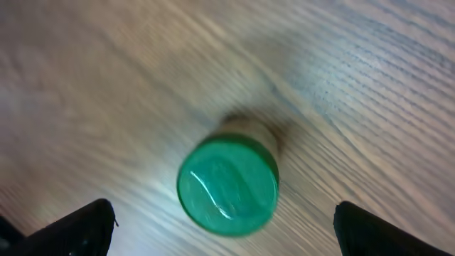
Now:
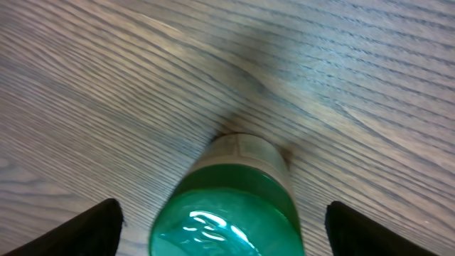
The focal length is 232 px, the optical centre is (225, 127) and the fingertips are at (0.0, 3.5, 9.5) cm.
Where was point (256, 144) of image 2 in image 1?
[261, 128]
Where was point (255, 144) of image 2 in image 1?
[260, 129]
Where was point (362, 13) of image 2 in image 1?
[360, 52]
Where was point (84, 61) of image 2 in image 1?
[141, 36]
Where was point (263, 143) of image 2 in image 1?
[266, 130]
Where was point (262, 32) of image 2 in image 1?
[285, 48]
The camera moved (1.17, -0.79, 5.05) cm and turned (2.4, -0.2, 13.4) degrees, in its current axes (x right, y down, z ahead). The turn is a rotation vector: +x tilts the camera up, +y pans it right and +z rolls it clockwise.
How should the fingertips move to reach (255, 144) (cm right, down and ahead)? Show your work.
Same point in image 1: (260, 129)
Lens distortion: small
With the camera's turn undone = (260, 129) rotated by (-2.4, 0.2, -13.4) degrees = (261, 130)
Parallax in y = 130 - 144 = -14 px
Pixels from centre = 130 - 127 = 3 px
Depth = (focal length * move down - pixels from centre * move ahead) / parallax = (232 * (-0.79) - 3 * 5.05) / (-14) = (-183.28 - 15.15) / (-14) = -198.43 / (-14) = 14.2 cm
Right of the camera = (x - centre x) * depth / focal length = (255 - 225) * 14.2 / 232 = 1.8 cm
Down from the camera = (y - centre y) * depth / focal length = (144 - 127) * 14.2 / 232 = 1.0 cm
Offset = (right, down, depth) - fingertips = (1.8, 1.0, 14.2) - (0.0, 3.5, 9.5) = (1.8, -2.5, 4.7) cm
Between the fingers? no
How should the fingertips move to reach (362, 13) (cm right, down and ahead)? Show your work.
Same point in image 1: (360, 52)
Lens distortion: small
With the camera's turn undone = (360, 52) rotated by (-2.4, 0.2, -13.4) degrees = (339, 34)
Parallax in x = 339 - 362 = -23 px
Pixels from centre = 339 - 225 = 114 px
Depth = (focal length * move right - pixels from centre * move ahead) / parallax = (232 * 1.17 - 114 * 5.05) / (-23) = (271.44 - 575.7) / (-23) = -304.26 / (-23) = 13.2 cm
Right of the camera: about 7.9 cm
Down from the camera: about -6.6 cm
Offset = (right, down, depth) - fingertips = (7.9, -6.6, 13.2) - (0.0, 3.5, 9.5) = (7.9, -10.1, 3.7) cm
Between the fingers? no
